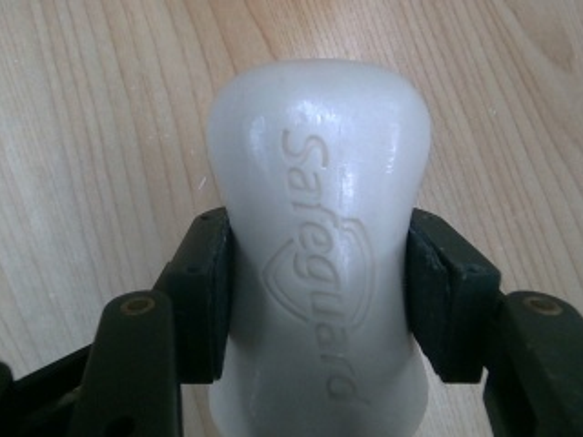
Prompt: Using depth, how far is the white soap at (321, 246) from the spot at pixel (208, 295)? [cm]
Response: 2.4 centimetres.

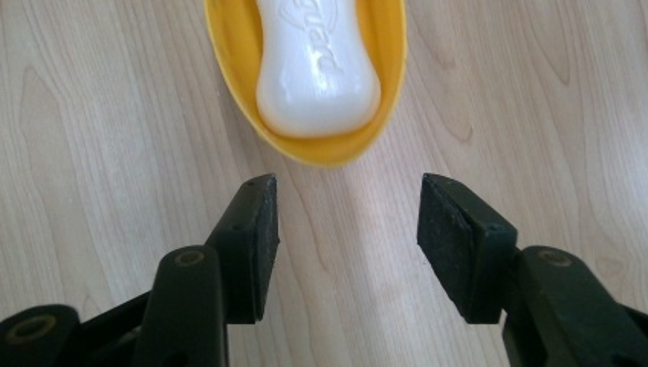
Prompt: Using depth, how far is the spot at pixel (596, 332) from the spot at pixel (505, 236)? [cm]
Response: 2.3 centimetres.

